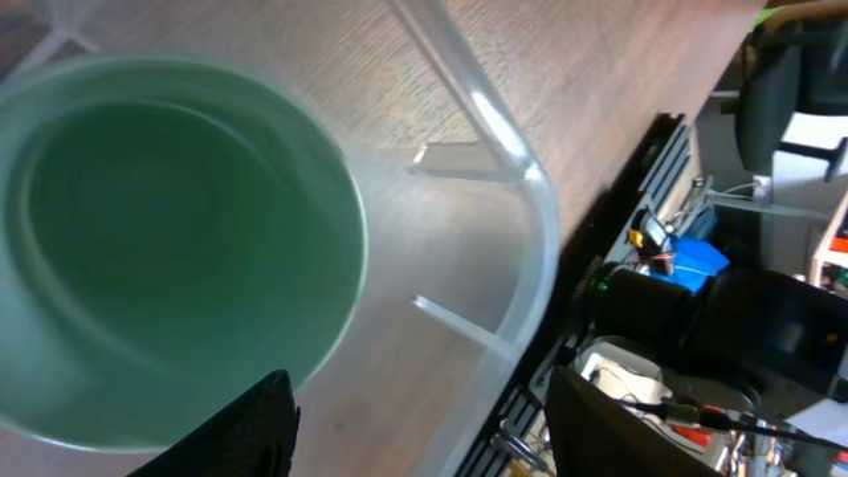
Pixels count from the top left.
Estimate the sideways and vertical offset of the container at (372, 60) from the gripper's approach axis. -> 2.4 cm left; 5.9 cm up
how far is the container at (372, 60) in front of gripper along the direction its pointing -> About 15.1 cm
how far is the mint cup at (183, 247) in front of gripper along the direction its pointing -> About 7.7 cm
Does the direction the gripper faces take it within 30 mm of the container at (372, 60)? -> No
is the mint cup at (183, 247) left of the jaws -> Yes
